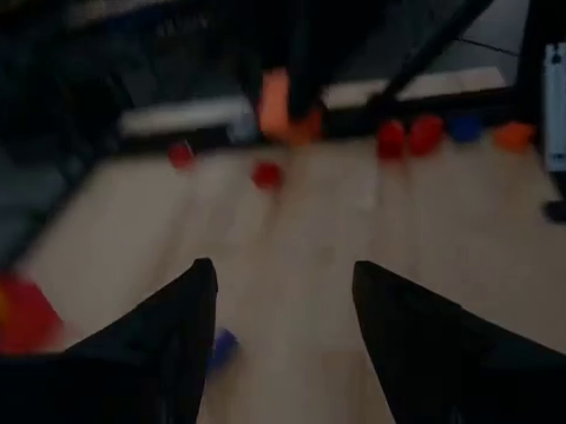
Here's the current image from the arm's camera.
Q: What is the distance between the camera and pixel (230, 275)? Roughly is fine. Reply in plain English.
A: About 460mm from the camera.
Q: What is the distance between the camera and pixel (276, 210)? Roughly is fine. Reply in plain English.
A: About 531mm from the camera.
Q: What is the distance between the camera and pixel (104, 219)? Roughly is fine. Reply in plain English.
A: About 600mm from the camera.
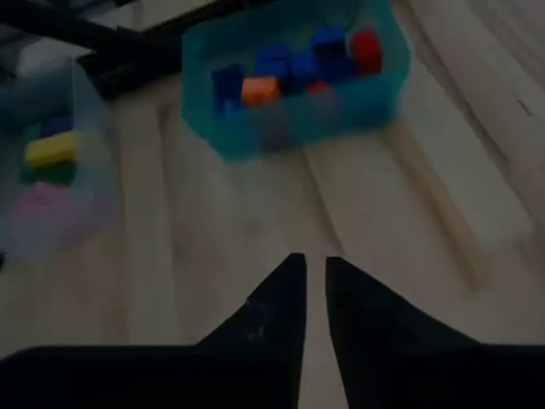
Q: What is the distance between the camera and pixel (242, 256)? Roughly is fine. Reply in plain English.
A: About 303mm from the camera.
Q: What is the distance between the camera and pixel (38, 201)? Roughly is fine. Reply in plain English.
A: About 364mm from the camera.
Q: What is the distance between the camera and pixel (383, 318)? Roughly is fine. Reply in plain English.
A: About 67mm from the camera.
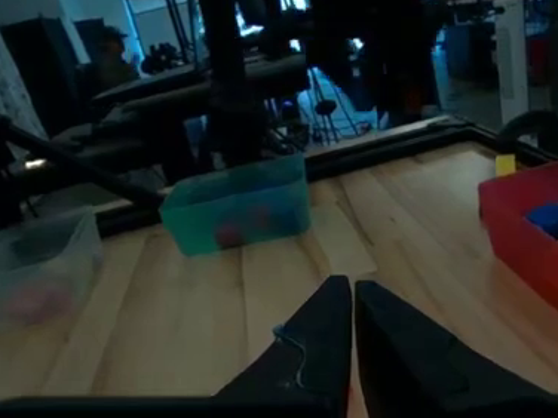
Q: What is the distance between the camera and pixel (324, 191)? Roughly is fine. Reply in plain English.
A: About 711mm from the camera.
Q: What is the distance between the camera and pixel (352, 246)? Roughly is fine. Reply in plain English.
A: About 532mm from the camera.
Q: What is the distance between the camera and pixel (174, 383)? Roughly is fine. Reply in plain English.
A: About 395mm from the camera.
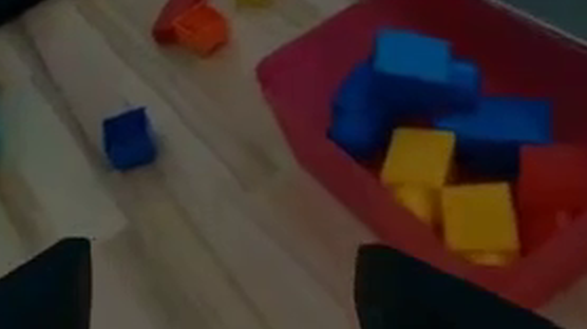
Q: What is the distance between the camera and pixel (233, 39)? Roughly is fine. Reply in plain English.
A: About 530mm from the camera.
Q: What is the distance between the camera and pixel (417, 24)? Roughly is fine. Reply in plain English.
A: About 436mm from the camera.
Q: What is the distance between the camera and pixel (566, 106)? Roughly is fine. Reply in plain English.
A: About 377mm from the camera.
